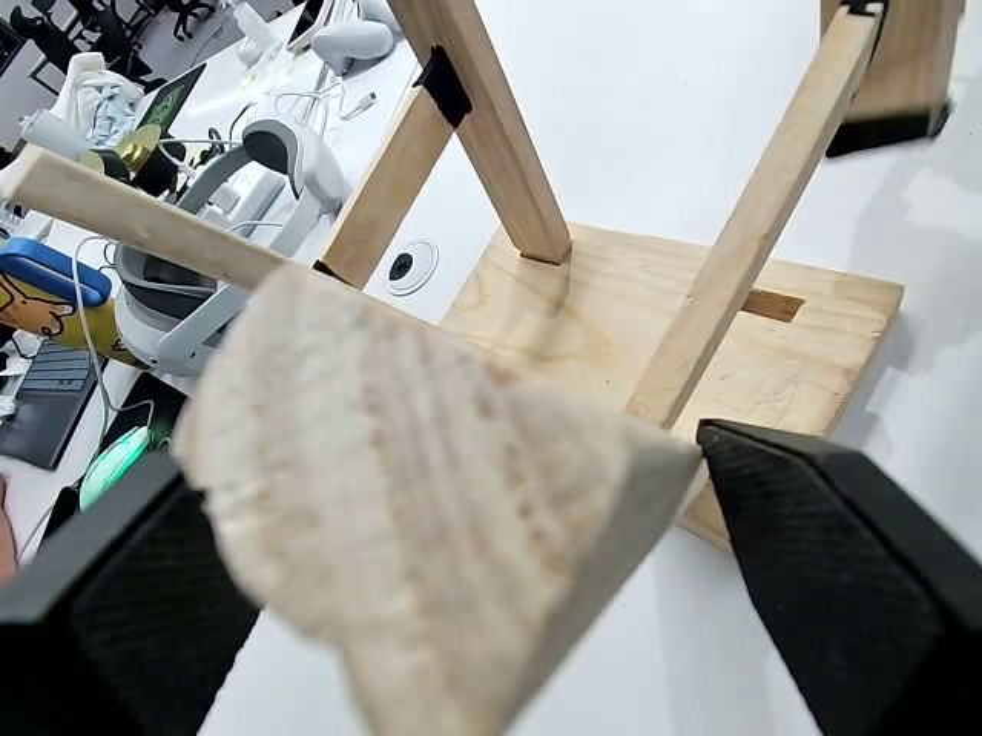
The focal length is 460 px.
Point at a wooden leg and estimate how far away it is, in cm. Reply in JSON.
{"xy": [496, 138], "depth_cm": 24.1}
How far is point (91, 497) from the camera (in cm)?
49.4
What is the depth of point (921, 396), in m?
0.20
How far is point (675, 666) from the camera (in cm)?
21.1
